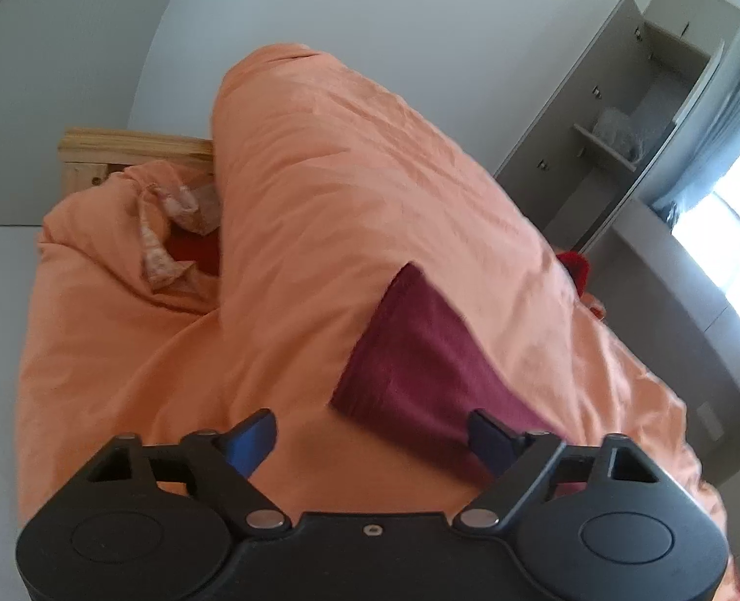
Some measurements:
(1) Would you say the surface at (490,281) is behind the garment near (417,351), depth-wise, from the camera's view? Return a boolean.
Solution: True
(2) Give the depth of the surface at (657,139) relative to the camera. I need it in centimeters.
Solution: ~112.4 cm.
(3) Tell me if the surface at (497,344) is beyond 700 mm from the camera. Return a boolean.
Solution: False
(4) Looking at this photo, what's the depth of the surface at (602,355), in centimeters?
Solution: ~55.7 cm.
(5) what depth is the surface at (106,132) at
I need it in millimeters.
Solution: ~329 mm.
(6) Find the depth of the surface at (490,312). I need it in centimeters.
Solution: ~37.9 cm.
